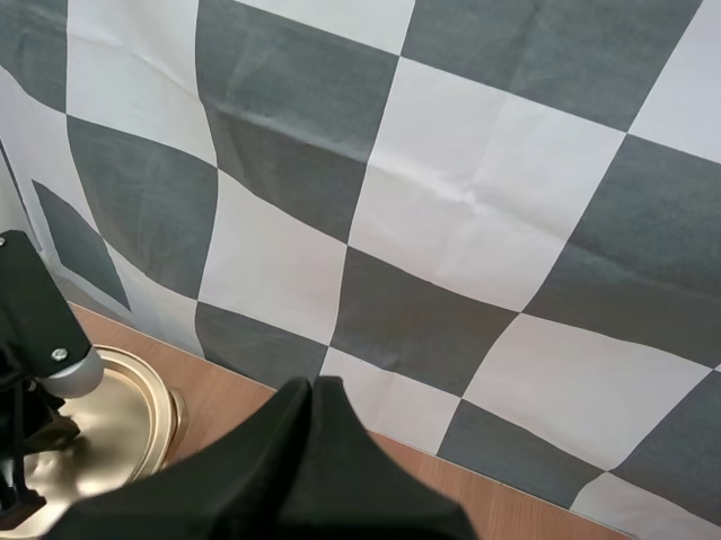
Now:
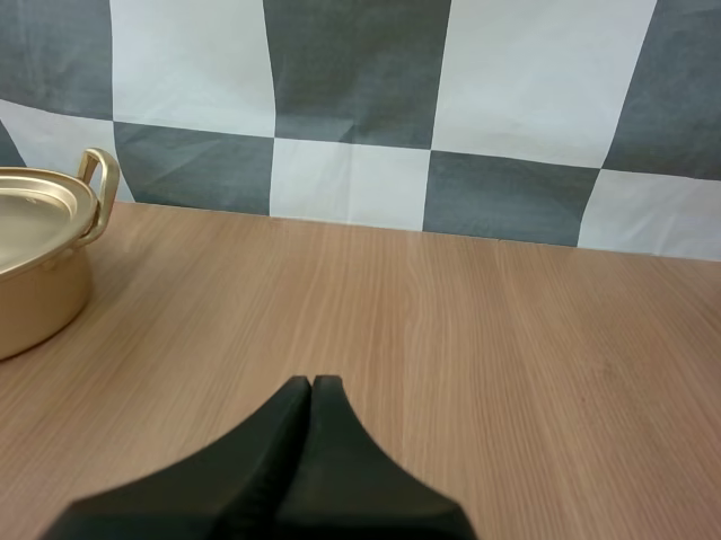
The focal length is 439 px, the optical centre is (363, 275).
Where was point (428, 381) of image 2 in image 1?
out of view
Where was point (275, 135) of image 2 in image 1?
[330, 345]
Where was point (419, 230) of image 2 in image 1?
[433, 453]
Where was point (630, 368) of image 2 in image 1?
out of view
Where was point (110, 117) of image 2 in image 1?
[195, 297]
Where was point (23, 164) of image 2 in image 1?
[120, 280]
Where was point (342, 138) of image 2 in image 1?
[386, 366]
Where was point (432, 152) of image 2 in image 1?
[462, 400]
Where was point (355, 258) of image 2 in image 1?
hidden
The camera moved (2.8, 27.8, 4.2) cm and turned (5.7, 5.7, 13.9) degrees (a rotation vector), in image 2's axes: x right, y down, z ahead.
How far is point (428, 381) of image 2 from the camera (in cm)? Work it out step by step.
Match in image 1: out of view, so can't triangulate
Estimated depth ≈ 28.2 cm
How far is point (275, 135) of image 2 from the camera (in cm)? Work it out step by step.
Match in image 1: (330, 345)
Lens distortion: small
With the camera's turn undone = (330, 345) rotated by (-5.7, -5.7, -13.9) degrees = (309, 403)
Shift in y = 403 - 135 = 268 px
Pixels from centre = 403 - 275 = 128 px
Depth = (focal length × move down - pixels from centre × move ahead) / shift = (439 × 27.8 - 128 × 4.2) / 268 = (12204.2 - 537.6) / 268 = 11666.6 / 268 = 43.5 cm
